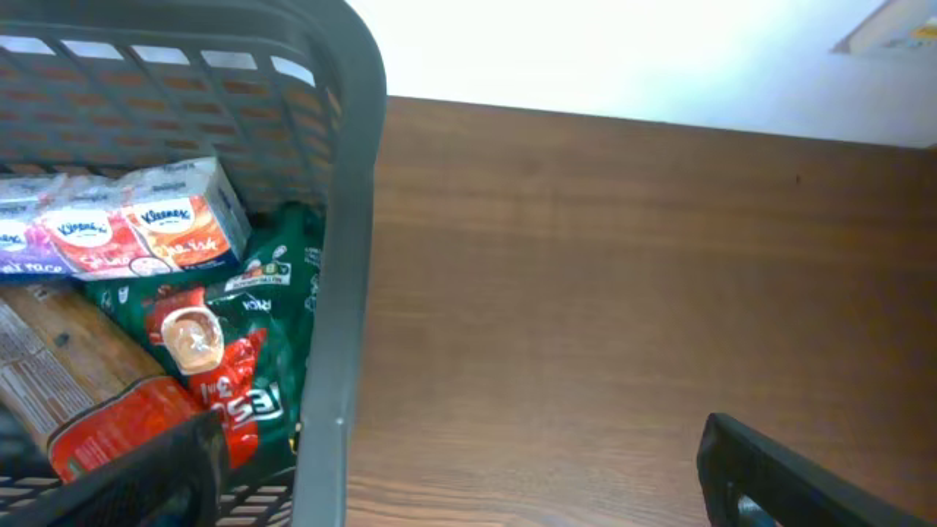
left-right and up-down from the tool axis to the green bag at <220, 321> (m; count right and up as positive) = (-0.174, -0.106)
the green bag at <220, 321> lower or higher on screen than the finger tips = higher
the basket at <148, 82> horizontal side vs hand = left
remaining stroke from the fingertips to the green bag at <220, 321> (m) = 0.214
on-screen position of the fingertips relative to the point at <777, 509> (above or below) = above
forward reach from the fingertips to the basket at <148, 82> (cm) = 22.7
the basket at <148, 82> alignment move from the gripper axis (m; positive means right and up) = (-0.190, 0.052)
